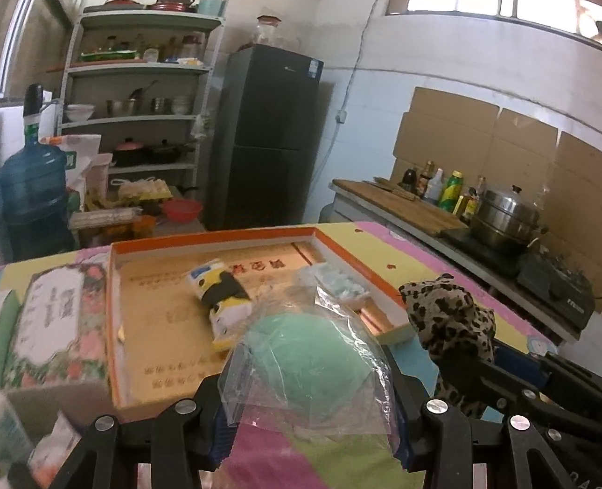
Give me the direct distance from the spot at column 143, row 259 to the bagged green sponge near column 320, row 367. Use cm. A rough figure will do. Reply in plain English.
The real-world distance between the spot at column 143, row 259 and the bagged green sponge near column 320, row 367 is approximately 31cm.
From this vantage point, how far off is the orange-rimmed box near column 143, row 325 in cm? A rough figure will do. Reply in plain English.
From where the picture was taken, the orange-rimmed box near column 143, row 325 is about 23cm away.
depth check: the spot at column 493, row 192 beyond the bagged green sponge near column 320, row 367?
Yes
